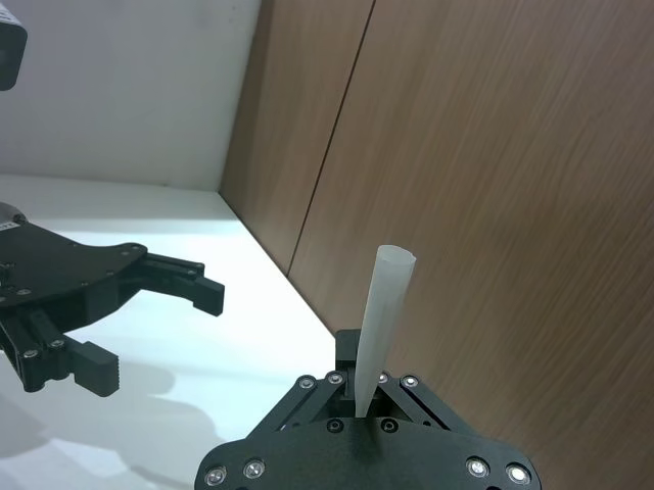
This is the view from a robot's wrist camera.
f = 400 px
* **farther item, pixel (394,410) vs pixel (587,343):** Pixel (587,343)
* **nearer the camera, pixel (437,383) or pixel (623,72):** Pixel (623,72)
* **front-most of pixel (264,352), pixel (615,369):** Pixel (615,369)
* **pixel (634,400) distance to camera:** 297 mm
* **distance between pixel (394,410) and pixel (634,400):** 269 mm
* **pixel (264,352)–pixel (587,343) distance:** 355 mm
